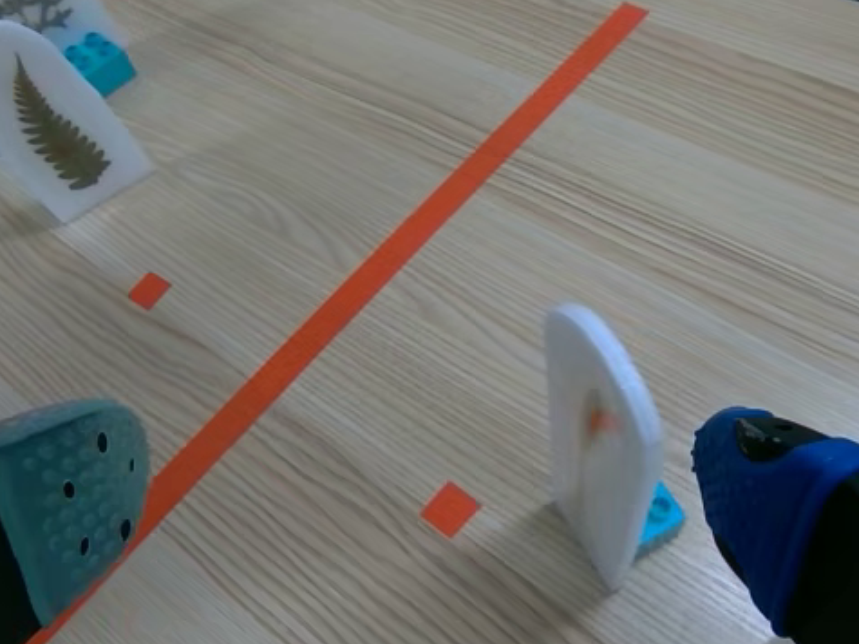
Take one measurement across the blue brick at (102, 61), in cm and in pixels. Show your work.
Physical span: about 4.0 cm
Edge pixels: (81, 40), (124, 83)
Span in the image = sqrt((124 - 81)^2 + (83 - 40)^2) = 61 px
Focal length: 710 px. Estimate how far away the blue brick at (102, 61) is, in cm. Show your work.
Depth = focal length * physical span / span in the image = 710 * 4.0 / 61 = 46.6 cm
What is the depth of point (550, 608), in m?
0.28
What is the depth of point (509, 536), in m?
0.30
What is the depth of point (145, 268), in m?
0.39
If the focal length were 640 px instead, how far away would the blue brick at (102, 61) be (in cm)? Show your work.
Depth = focal length * physical span / span in the image = 640 * 4.0 / 61 = 42.0 cm
